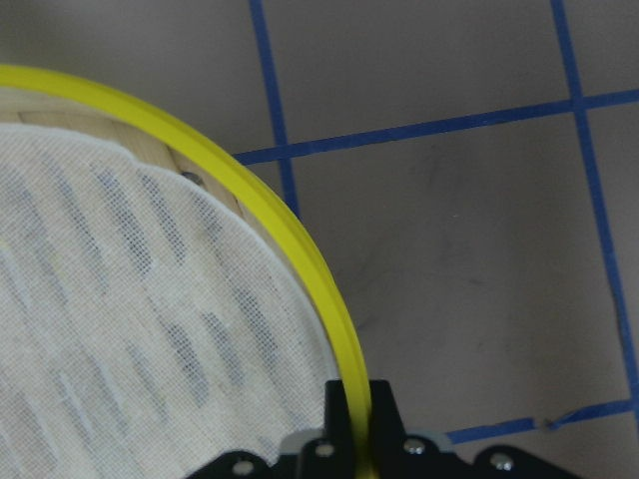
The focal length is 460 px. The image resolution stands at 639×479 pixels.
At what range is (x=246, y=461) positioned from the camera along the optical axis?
0.344 ft

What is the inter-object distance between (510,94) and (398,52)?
0.307ft

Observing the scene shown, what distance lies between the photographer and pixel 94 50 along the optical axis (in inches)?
14.00

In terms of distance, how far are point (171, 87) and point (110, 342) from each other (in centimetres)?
23.7

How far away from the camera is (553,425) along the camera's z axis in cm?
35.3

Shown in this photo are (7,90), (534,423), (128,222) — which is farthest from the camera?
(534,423)

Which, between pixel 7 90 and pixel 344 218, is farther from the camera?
pixel 344 218

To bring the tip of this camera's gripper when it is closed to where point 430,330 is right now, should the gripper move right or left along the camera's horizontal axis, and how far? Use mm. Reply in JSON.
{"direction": "right", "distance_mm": 70}

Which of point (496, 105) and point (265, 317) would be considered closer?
point (265, 317)

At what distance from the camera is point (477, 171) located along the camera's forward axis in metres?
0.359

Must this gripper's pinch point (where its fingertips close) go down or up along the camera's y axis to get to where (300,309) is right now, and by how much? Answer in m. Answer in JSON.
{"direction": "up", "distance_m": 0.032}

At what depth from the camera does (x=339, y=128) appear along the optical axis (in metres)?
0.358

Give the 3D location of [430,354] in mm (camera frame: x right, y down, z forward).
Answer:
(81, 91, 354)

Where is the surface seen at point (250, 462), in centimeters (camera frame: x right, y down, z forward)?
(-1.7, 5.2, 10.5)

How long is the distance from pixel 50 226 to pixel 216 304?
0.234 feet

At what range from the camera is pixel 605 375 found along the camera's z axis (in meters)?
0.355

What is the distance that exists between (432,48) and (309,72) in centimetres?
9.9

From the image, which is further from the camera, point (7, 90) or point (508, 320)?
point (508, 320)

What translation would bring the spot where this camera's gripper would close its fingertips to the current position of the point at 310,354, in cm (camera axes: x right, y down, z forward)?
(-1.7, -1.5, 1.7)

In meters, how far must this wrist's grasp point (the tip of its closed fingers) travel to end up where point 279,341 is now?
0.040

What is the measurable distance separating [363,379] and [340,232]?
0.717 ft

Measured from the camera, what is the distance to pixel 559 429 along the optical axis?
1.158ft

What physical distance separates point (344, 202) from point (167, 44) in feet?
0.604

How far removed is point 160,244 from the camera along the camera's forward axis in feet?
0.587

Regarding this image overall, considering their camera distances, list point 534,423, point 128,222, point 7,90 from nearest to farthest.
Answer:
1. point 7,90
2. point 128,222
3. point 534,423

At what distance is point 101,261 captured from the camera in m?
0.179

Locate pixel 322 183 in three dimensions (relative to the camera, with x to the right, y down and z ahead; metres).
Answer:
(-0.002, -0.041, 0.357)
